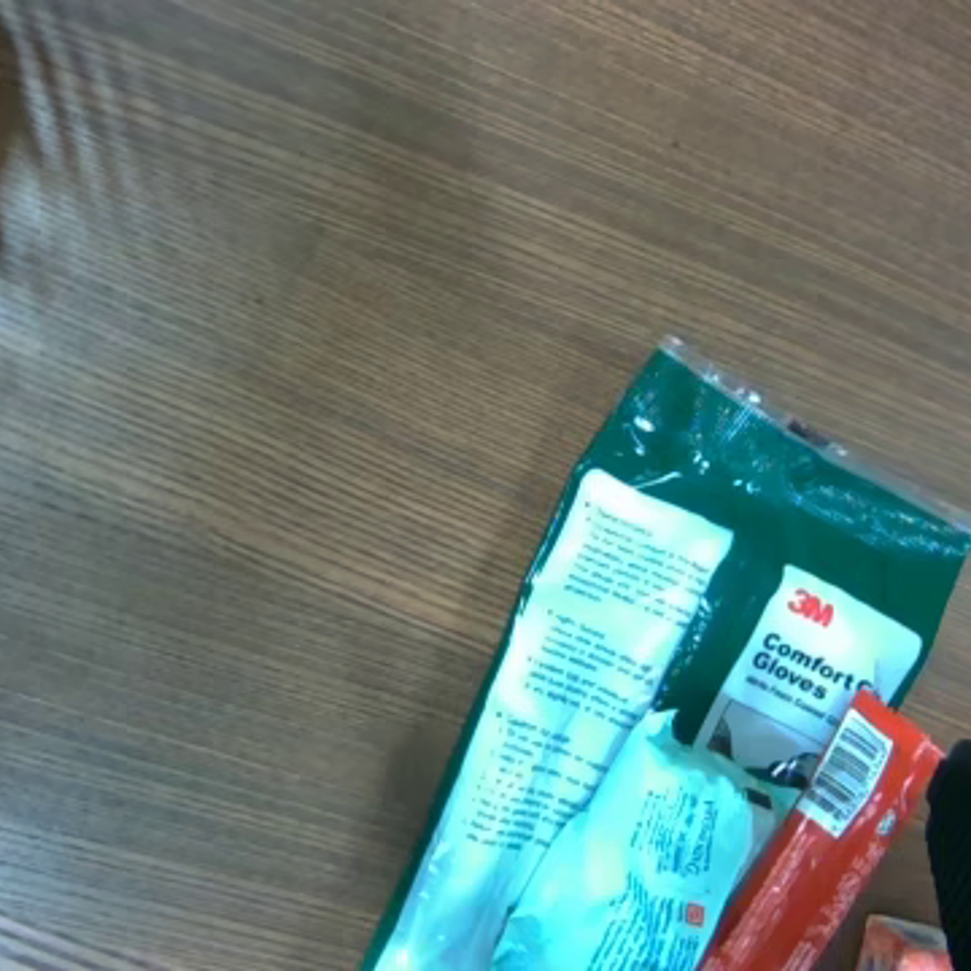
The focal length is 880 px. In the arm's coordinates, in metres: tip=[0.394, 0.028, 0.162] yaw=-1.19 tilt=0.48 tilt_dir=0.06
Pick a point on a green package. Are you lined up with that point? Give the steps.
Green package: at (737, 583)
Going straight down, the gripper lands at: (377, 596)
Offset right in the picture ≈ 0.110 m
Offset up in the picture ≈ 0.004 m
Picture right, in the arm's axes = (cos(yaw), sin(yaw)) = (cos(-1.19), sin(-1.19)) = (0.372, -0.928)
Picture up, in the arm's axes = (-sin(yaw), cos(yaw)) = (0.928, 0.372)
Move = offset right * picture right + offset up * picture up = 0.110 * (0.372, -0.928) + 0.004 * (0.928, 0.372) = (0.045, -0.101) m
Target = tip + move = (0.394, 0.028) + (0.045, -0.101) = (0.439, -0.073) m
Length of the move = sqrt(0.045^2 + (-0.101)^2) = 0.111 m
Lined up (within 0.02 m)? 0.111 >= 0.02, so no
